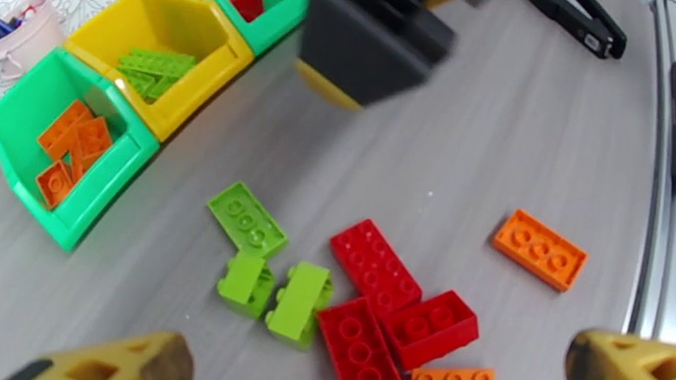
Q1. Suppose someone mistakenly exchanged the positions of the orange brick @ (53, 182) and the orange lego @ (525, 241). Would the orange lego @ (525, 241) end up on the right or left of the orange brick @ (53, 182) from this camera's view?
A1. left

Q2. Suppose this picture is shown in a mirrored, selfie-style preview. Does the orange lego @ (525, 241) appear on the right or left side of the orange brick @ (53, 182)?
A2. left

